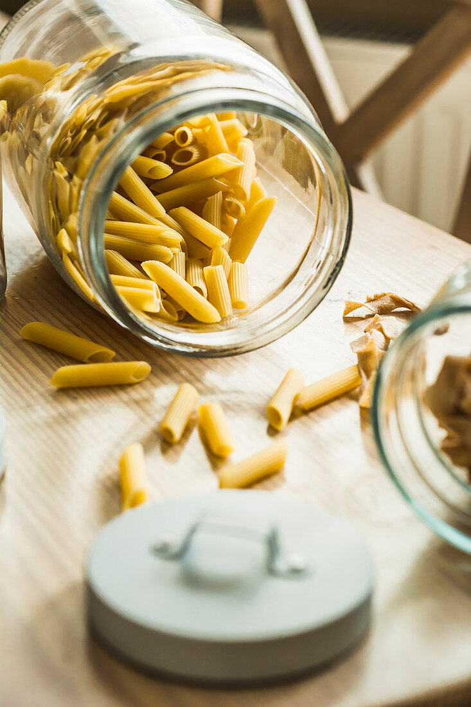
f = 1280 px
**From the camera, how far is the raw penne pasta at pixel (x=100, y=374)? Tell me briefly.**
Estimated at 59.7 centimetres.

**The raw penne pasta at pixel (x=100, y=374) is how far from the jar lid at pixel (x=229, y=587)? Tell me briefly.**
17.8 centimetres

**distance from camera to the jar lid at pixel (x=229, y=587)? Tell me briefly.**
It's 44.6 centimetres away.

**Kindly provide the distance between the spot at pixel (x=15, y=76) and the metal clasp on lid at pixel (x=237, y=531). Tell me briefly.**
Approximately 30.9 centimetres.

**the depth at the metal clasp on lid at pixel (x=237, y=531)? Tell me briefly.**
About 45.5 centimetres from the camera.

**I'd like the distance from the camera to the spot at pixel (x=117, y=581). Tell me briefly.**
Close to 44.9 centimetres.

**Next, the distance between the spot at pixel (x=117, y=581) and the spot at pixel (x=443, y=249). Tell me briefly.**
I get 35.8 centimetres.

**What's the range from the camera to the spot at pixel (x=252, y=355)? Tell me briefly.**
That's 63.0 centimetres.

